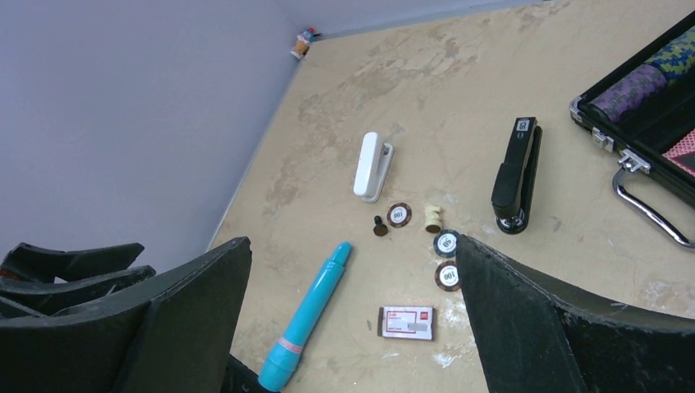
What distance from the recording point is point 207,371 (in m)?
0.108

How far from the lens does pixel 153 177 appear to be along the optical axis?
0.728 meters

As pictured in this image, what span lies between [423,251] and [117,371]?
0.452m

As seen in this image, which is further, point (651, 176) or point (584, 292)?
point (651, 176)

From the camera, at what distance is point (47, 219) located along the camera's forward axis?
609mm

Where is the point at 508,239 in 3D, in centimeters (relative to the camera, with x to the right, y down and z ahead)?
(19.9, 5.3, 43.7)

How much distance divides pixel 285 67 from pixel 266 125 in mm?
162

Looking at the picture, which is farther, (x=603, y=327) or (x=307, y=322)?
(x=307, y=322)

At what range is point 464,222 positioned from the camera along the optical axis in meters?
0.477

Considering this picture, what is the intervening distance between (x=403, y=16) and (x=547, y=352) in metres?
0.798

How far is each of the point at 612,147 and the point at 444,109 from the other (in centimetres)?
24.9

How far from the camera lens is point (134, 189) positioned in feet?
2.311

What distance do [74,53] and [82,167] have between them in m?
0.193

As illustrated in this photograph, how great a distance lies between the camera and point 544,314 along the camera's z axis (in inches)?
3.12

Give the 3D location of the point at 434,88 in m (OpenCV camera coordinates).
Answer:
(0.149, -0.184, 0.609)

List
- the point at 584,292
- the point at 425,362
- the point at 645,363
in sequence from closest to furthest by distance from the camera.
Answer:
the point at 645,363 → the point at 584,292 → the point at 425,362

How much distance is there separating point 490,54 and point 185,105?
0.599m

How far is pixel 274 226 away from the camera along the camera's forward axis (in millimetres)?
687

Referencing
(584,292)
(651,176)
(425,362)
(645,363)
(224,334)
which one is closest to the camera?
(645,363)

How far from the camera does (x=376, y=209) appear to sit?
0.570 m

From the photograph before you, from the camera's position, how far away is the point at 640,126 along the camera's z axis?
1.272ft

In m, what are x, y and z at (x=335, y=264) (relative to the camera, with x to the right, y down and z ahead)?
(-0.017, 0.101, 0.536)

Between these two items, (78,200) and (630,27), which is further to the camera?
(78,200)
